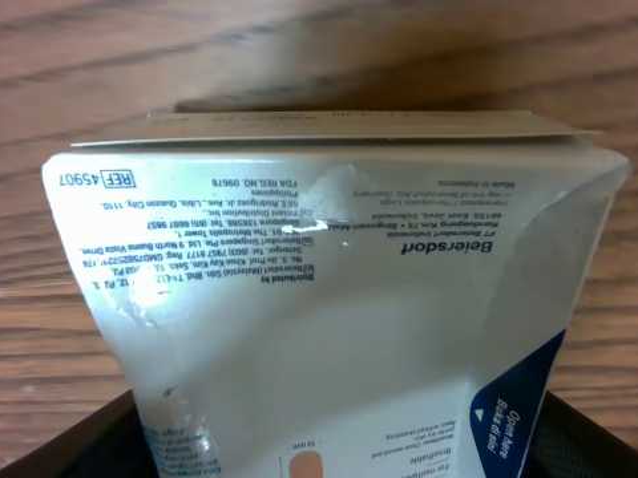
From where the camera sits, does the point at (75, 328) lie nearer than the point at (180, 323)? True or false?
False.
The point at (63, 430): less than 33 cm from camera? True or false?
True.
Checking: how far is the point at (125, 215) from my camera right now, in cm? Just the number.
5.9
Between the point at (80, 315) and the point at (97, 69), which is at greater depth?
point at (80, 315)
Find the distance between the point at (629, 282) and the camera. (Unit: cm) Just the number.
10.7
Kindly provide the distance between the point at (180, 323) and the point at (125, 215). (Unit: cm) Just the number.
1.9
